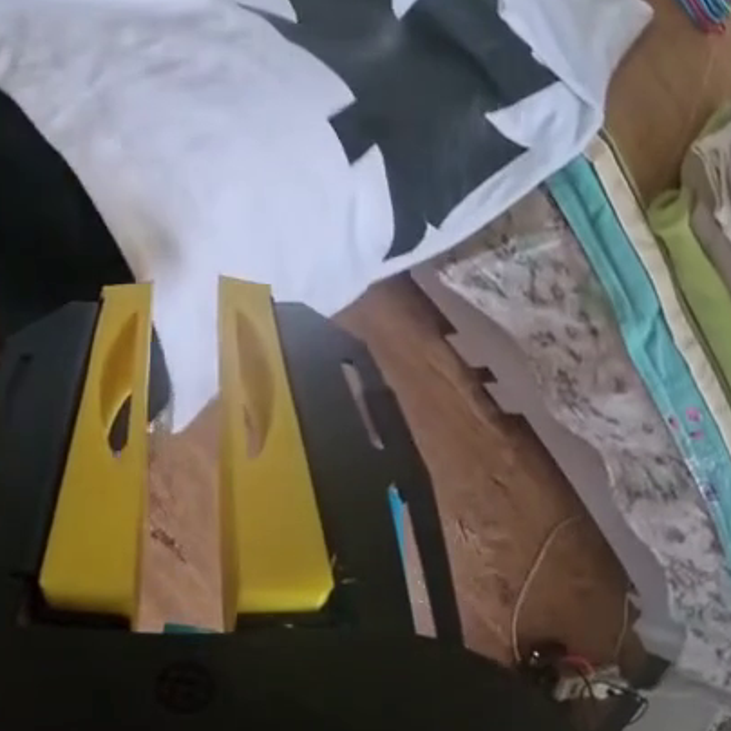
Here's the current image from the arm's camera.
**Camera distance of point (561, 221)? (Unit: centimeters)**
73.1 centimeters.

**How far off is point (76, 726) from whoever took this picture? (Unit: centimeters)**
4.0 centimeters.

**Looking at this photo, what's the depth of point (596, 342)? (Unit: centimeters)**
87.0 centimeters.

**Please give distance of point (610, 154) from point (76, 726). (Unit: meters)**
0.797 meters.

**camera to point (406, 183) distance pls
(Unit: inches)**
18.1 inches.

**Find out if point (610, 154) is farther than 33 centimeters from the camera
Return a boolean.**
True

